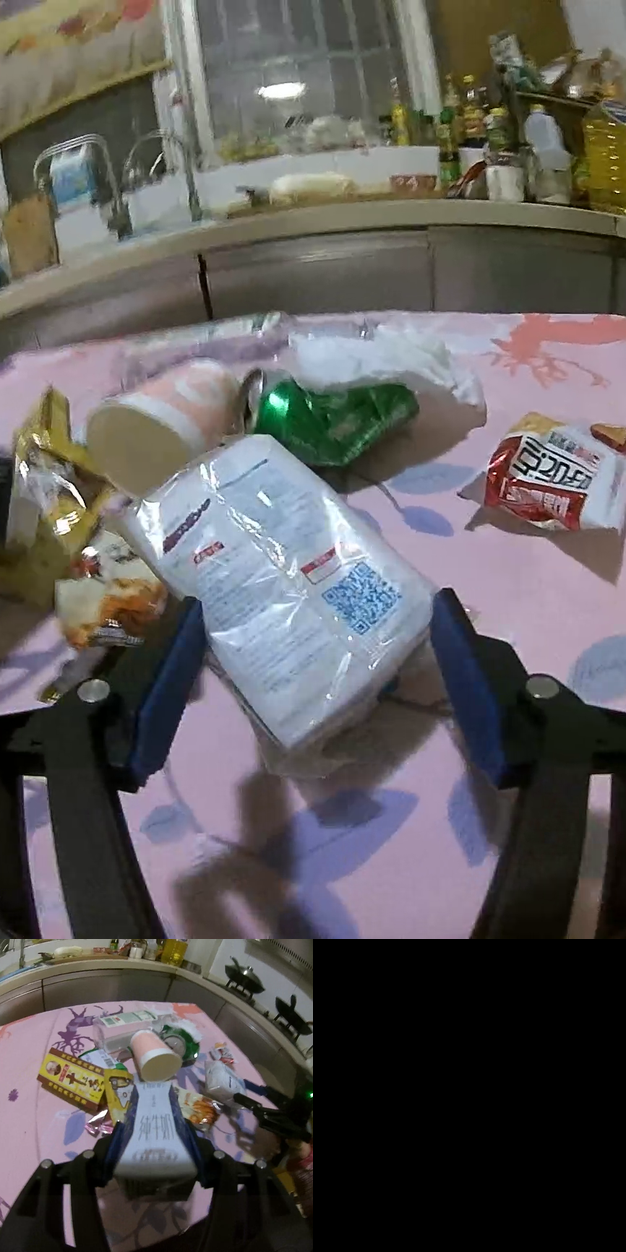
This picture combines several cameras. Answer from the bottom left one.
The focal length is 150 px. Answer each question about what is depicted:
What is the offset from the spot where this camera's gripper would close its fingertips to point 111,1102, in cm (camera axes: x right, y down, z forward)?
(-5.3, -2.3, 4.9)

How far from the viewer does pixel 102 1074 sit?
0.189 metres

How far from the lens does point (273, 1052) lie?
0.539 metres

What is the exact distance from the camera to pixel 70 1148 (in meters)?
0.168

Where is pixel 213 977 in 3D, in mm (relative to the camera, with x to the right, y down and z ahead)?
(514, -1029, 924)

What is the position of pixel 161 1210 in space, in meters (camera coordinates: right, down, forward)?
(0.008, 0.160, 0.162)

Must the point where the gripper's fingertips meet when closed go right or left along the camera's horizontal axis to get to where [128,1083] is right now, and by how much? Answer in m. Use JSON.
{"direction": "left", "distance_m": 0.036}

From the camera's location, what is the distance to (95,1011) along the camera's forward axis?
34.3 centimetres

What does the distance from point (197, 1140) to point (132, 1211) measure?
0.151 m

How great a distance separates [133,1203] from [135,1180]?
13.4 cm

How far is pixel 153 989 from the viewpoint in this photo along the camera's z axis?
2.360ft

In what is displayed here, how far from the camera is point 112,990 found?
559 mm

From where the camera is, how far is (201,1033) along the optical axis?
16.27 inches

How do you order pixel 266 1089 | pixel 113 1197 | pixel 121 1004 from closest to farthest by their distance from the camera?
pixel 113 1197
pixel 266 1089
pixel 121 1004

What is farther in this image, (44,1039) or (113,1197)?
(44,1039)

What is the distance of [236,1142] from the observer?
0.818 feet

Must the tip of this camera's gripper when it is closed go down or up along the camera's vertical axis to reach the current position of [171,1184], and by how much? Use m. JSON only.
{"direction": "down", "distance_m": 0.018}

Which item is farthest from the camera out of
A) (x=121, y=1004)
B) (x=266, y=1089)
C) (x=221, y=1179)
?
(x=121, y=1004)

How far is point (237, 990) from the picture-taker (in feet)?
2.180

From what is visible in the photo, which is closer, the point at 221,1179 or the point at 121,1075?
the point at 221,1179

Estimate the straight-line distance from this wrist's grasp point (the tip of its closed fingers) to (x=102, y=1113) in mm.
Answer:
96

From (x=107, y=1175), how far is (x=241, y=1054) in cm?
48.8

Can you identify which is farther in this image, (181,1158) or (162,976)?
(162,976)

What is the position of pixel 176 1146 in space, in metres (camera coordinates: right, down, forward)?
(0.011, 0.029, 0.080)

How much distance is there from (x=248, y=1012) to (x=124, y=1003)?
1.892 ft

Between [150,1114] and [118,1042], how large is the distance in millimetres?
195

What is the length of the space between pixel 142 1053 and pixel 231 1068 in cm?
26.2
